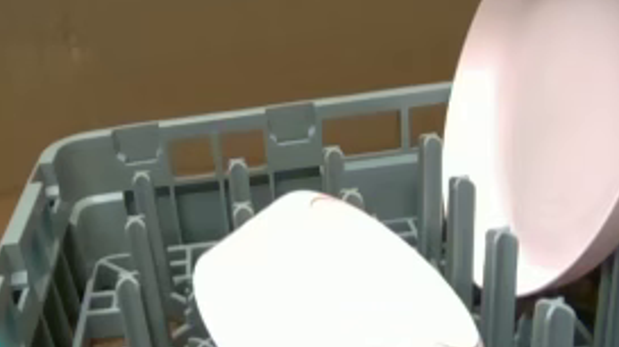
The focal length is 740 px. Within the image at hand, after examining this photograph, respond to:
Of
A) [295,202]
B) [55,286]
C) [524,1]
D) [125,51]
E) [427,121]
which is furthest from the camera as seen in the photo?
[125,51]

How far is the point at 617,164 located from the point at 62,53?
16.43 inches

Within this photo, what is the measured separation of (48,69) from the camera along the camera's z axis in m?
0.579

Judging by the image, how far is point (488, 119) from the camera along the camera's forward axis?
0.437 m

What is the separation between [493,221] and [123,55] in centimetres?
32.2

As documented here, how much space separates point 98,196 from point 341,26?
24.4 cm

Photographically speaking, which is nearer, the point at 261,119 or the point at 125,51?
the point at 261,119

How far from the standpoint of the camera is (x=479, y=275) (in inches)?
15.26

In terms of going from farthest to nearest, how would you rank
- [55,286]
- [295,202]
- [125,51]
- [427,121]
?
[125,51]
[427,121]
[55,286]
[295,202]

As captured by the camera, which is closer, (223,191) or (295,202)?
(295,202)

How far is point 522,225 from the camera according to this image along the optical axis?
1.281 feet

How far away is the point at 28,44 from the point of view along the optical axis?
0.570 metres

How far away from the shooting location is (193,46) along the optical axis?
58.2 cm

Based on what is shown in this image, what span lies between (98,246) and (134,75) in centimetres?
18.8

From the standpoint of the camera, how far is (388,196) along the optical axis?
1.554 ft

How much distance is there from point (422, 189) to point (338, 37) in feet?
0.598

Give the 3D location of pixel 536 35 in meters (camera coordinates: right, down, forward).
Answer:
(0.118, -0.073, 0.417)

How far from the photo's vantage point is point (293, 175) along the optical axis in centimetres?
46.5

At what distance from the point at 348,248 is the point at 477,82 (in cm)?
20.0

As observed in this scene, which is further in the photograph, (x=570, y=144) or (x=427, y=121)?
(x=427, y=121)

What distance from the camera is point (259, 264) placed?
26.8 cm

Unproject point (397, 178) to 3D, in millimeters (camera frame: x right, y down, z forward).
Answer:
(52, 3, 470)

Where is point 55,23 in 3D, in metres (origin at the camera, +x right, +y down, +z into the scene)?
(-0.202, -0.120, 0.565)
